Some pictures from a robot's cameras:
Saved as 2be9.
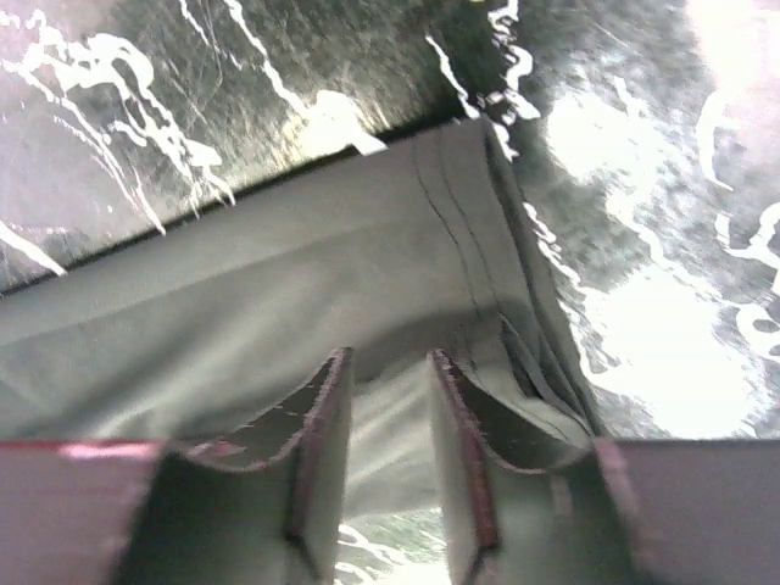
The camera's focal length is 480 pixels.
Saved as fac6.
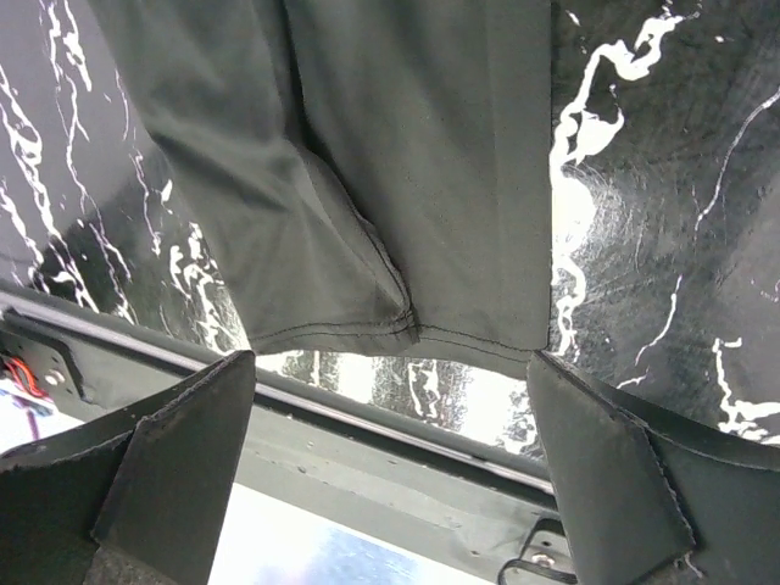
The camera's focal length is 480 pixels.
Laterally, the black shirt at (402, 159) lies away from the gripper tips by 0.006 meters to the right.
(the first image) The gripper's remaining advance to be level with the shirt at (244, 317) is 0.038 meters.
